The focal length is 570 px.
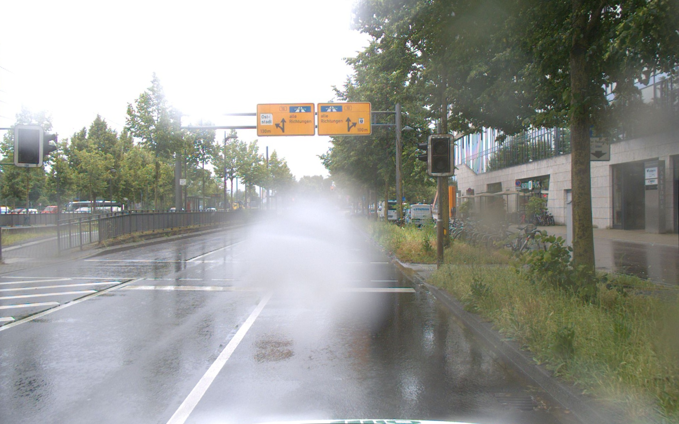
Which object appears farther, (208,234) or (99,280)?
(208,234)

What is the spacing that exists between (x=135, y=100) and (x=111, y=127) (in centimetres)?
5404

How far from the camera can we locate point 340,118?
31.9 metres

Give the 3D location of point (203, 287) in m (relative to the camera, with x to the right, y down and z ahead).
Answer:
(-2.70, 1.43, 10.89)

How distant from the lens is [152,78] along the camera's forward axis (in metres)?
26.9

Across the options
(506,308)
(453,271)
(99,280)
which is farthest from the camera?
(99,280)

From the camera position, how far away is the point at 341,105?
105 feet

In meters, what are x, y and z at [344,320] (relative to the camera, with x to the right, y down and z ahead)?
(-0.02, 5.99, 32.08)

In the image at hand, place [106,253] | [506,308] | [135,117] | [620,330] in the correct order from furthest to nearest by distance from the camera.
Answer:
[135,117] → [106,253] → [506,308] → [620,330]

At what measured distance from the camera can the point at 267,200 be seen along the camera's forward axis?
236 ft

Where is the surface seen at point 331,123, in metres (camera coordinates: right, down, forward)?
(-0.76, -4.52, 31.90)

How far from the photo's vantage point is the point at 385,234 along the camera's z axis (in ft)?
76.4

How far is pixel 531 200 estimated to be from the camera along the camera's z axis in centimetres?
4301

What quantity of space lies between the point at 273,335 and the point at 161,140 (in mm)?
12043

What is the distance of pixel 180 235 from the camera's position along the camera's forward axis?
2687 centimetres

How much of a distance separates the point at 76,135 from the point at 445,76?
71123mm

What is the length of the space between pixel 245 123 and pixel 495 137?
1796 cm

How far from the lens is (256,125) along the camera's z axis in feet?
104

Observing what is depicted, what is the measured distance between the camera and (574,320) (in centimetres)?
584

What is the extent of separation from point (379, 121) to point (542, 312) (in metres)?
31.6

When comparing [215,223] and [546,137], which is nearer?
[546,137]

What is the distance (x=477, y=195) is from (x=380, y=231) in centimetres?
4225

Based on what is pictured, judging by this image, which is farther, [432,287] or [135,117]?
[135,117]
